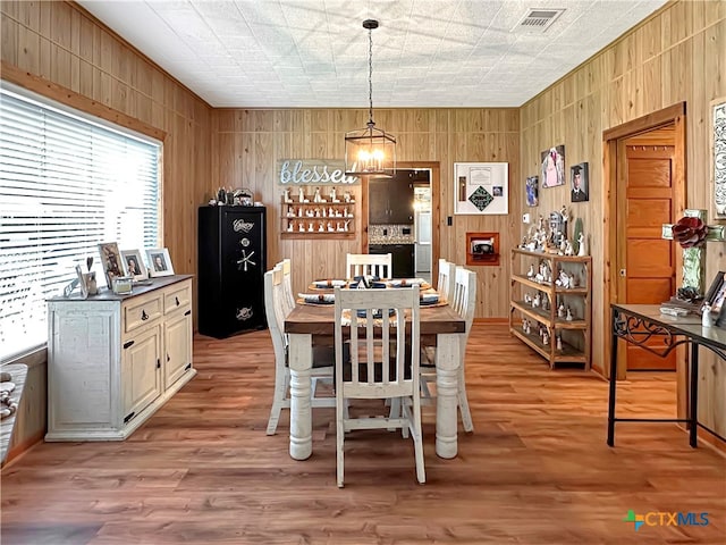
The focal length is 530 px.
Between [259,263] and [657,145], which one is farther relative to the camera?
[259,263]

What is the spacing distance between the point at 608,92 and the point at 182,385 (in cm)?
424

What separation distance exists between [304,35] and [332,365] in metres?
2.60

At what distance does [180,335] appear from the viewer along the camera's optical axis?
14.3 feet

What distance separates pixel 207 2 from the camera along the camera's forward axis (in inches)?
141

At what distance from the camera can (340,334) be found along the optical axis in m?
2.59

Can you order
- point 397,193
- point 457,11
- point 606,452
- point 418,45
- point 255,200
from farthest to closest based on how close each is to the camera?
point 397,193 → point 255,200 → point 418,45 → point 457,11 → point 606,452

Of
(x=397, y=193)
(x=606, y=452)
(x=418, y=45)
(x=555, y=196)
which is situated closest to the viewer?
(x=606, y=452)

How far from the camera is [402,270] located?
29.0ft

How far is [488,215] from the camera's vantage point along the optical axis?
22.9 ft

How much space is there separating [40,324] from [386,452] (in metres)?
2.24

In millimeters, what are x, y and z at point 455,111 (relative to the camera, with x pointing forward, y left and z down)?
(6875, -1191, -2068)

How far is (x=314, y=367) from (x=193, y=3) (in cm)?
256

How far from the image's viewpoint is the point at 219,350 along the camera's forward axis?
5.58 meters

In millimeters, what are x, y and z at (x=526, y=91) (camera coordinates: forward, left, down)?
(5977, -1836, -2026)

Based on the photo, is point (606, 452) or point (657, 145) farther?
point (657, 145)

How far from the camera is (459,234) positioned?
6.98 meters

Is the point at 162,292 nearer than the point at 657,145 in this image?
Yes

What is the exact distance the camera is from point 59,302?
3.13m

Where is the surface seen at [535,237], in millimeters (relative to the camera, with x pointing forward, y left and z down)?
(5965, -1933, -387)

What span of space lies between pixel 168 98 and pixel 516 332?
443 centimetres

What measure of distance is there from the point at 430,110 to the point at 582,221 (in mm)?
2728

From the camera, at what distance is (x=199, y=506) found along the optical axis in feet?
8.02
